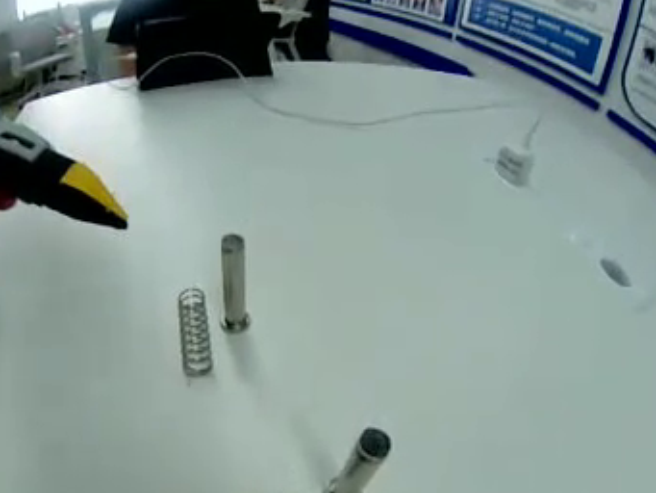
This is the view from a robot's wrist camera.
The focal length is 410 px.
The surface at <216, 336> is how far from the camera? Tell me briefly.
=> From where the picture was taken, the surface at <216, 336> is about 21.6 cm away.
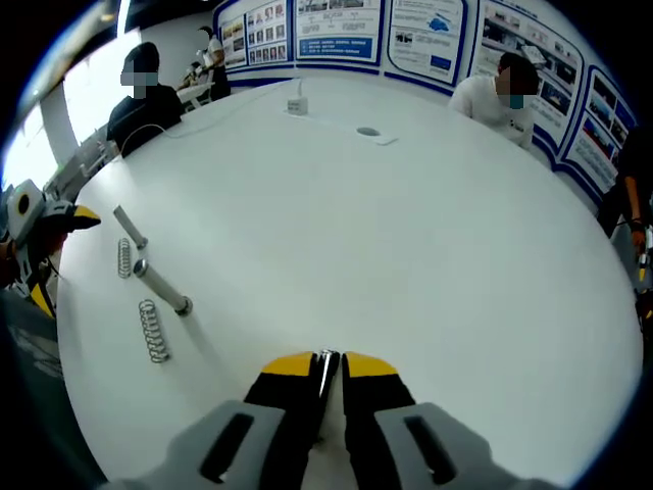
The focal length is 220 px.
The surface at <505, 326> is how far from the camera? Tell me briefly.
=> From where the picture was taken, the surface at <505, 326> is about 13.2 cm away.
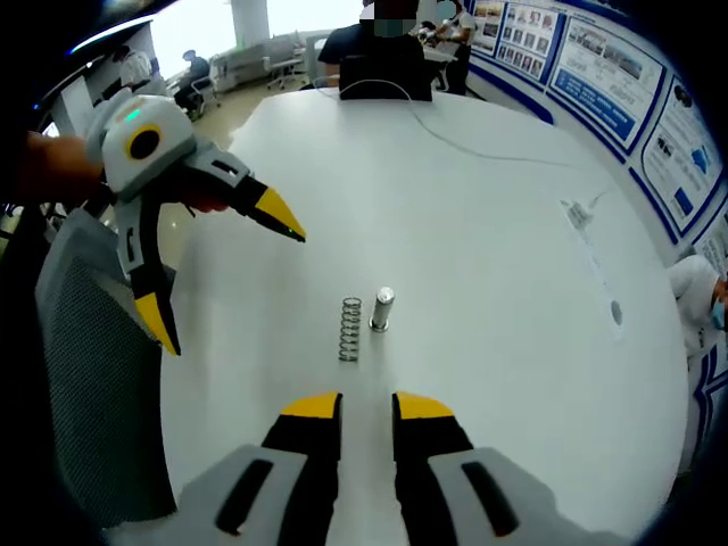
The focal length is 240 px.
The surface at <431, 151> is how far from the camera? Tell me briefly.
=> From where the picture was taken, the surface at <431, 151> is about 33.4 cm away.
